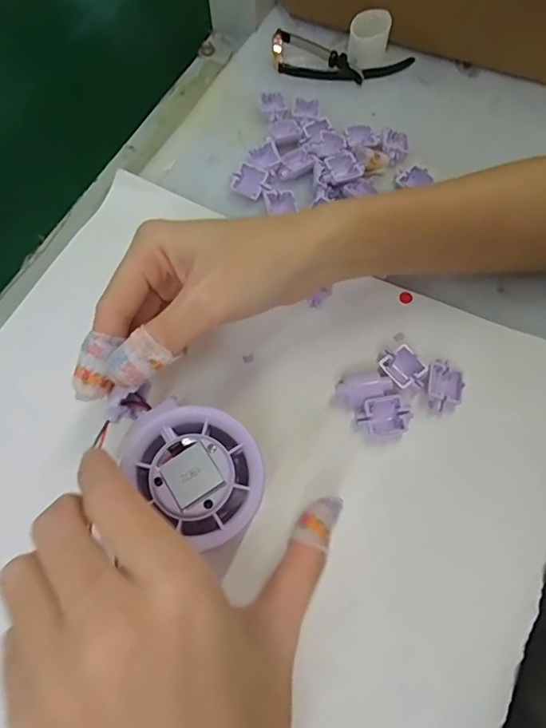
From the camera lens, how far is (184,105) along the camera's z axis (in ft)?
1.150

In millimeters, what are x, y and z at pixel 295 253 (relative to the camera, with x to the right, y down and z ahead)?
(10, -49, 207)

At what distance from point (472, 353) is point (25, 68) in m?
0.636

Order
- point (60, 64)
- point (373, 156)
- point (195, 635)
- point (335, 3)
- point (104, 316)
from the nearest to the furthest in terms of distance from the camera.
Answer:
point (195, 635)
point (104, 316)
point (373, 156)
point (335, 3)
point (60, 64)

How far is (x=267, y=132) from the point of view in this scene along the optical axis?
326 mm

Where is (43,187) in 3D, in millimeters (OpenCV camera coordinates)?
(-319, -246, 648)

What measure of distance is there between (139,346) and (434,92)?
311 mm

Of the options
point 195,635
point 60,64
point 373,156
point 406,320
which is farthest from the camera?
point 60,64

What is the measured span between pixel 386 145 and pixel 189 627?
0.994 ft

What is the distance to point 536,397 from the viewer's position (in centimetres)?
25.2

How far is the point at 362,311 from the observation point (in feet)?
0.911

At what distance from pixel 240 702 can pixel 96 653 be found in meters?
0.043

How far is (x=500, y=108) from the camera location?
1.147 ft

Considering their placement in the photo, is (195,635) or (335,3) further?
(335,3)

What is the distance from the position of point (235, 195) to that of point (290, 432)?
0.161 m

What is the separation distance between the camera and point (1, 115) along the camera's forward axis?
602mm

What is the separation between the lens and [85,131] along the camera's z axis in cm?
62.4

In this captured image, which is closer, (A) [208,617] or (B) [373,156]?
(A) [208,617]

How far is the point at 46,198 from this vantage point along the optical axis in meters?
0.652

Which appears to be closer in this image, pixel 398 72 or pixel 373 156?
pixel 373 156

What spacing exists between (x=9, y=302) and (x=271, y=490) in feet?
0.650

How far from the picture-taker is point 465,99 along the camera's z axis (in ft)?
1.165

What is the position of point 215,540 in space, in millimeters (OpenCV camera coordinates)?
(-23, 69, 183)
